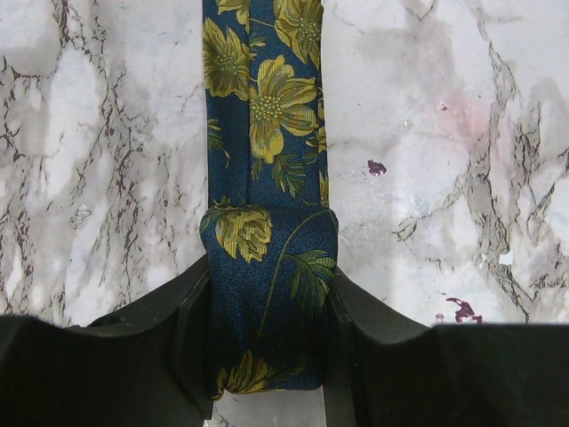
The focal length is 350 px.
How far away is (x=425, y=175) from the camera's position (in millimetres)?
172

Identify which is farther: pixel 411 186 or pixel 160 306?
pixel 411 186

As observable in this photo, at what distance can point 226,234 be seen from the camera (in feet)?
0.353

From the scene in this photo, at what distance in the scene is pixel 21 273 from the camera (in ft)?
0.506

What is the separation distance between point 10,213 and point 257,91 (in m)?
0.127

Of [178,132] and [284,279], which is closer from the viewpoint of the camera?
[284,279]

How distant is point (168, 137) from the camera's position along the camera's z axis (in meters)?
0.168

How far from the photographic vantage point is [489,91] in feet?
0.598

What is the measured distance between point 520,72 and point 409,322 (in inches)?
7.03

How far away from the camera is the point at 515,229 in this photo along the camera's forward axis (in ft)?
0.558

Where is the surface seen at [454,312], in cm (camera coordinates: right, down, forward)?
(7.8, 4.4, 16.2)

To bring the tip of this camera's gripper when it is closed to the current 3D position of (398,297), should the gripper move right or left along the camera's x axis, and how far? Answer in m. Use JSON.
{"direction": "right", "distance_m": 0.058}

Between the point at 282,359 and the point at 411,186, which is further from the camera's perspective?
the point at 411,186

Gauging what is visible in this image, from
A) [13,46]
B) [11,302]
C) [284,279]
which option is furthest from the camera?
[13,46]

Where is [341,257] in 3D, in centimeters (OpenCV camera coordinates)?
(2.6, 1.9, 16.3)

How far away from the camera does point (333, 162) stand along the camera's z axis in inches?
6.73

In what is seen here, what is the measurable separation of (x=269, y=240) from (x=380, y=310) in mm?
39

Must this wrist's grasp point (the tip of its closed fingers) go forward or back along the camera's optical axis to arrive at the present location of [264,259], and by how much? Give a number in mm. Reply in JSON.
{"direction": "back", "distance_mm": 44}

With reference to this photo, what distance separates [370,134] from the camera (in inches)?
6.86

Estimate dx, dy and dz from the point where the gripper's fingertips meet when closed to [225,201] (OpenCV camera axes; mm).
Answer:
(-21, -26, 8)

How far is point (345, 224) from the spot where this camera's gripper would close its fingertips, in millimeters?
41

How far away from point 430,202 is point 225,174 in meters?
0.100

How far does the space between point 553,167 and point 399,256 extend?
95 millimetres

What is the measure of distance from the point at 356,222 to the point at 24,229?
0.505ft

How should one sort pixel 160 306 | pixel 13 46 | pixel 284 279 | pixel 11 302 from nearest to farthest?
pixel 160 306
pixel 284 279
pixel 11 302
pixel 13 46

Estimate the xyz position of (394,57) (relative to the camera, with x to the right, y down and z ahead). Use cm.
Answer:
(5.7, -8.5, 18.2)

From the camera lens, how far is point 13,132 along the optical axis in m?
0.165
